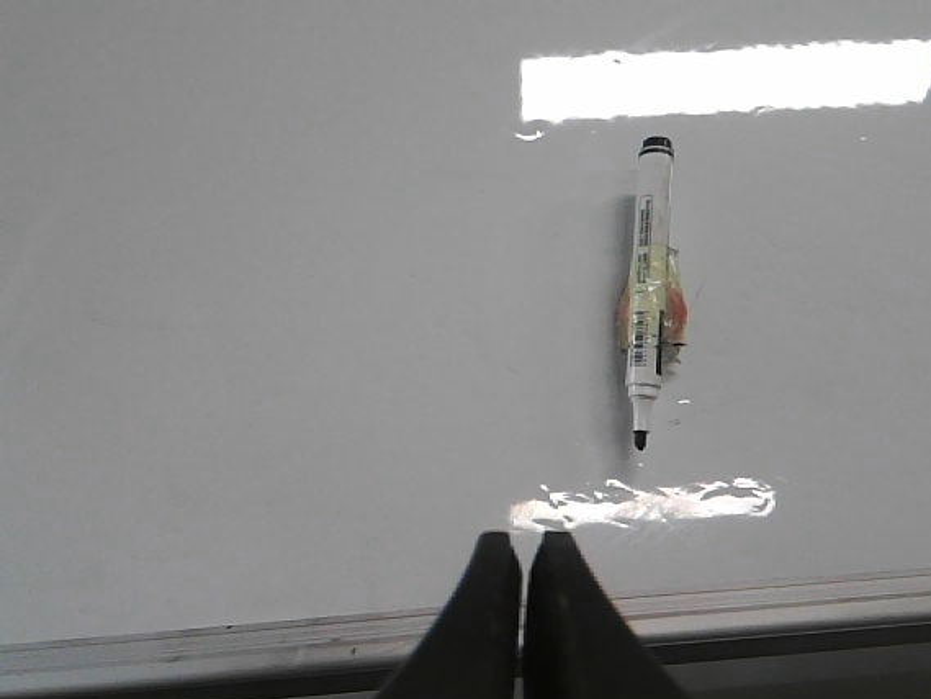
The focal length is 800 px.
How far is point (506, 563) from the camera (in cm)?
10.4
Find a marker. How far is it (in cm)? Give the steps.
Position in the image: (648, 269)
Edge pixels: (636, 445), (660, 139)
Size in the image = √((660 − 636)² + (445 − 139)²) = 307 px
Actual size ≈ 13.3 cm
Depth = focal length × actual size / size in the image = 800 × 13.3 / 307 = 34.7 cm
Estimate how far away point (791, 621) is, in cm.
32.5
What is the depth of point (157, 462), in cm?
32.5
